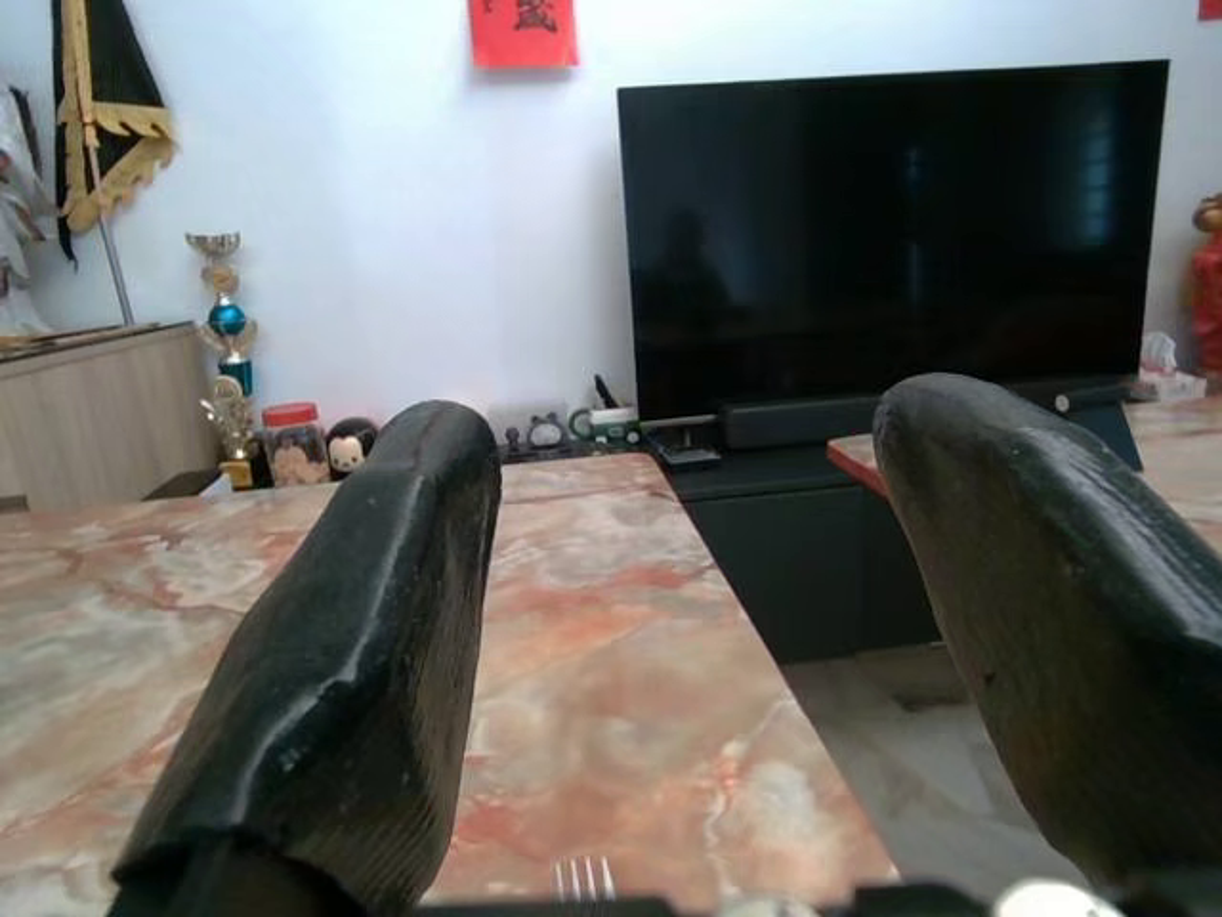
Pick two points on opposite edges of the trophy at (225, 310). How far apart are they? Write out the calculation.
True size ≈ 27.9 cm
Endpoints: (214, 235), (235, 379)
Size in the image = √((235 - 214)² + (379 - 235)²) = 146 px
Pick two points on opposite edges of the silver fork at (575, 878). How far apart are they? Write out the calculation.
True size ≈ 2.4 cm
Endpoints: (554, 878), (611, 878)
Size in the image = 611 - 554 = 57 px
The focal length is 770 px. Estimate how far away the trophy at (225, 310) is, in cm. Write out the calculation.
Distance from the camera = focal length × true size / size in the image = 770 × 27.9 / 146 = 147.1 cm
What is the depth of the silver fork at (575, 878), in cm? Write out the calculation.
Distance from the camera = focal length × true size / size in the image = 770 × 2.4 / 57 = 32.4 cm
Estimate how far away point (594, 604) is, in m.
0.558
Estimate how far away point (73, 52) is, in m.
1.379
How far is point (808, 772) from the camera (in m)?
0.365
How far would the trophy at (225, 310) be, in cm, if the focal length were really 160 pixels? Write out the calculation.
Distance from the camera = focal length × true size / size in the image = 160 × 27.9 / 146 = 30.6 cm
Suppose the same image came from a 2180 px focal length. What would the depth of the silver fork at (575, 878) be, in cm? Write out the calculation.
Distance from the camera = focal length × true size / size in the image = 2180 × 2.4 / 57 = 91.8 cm
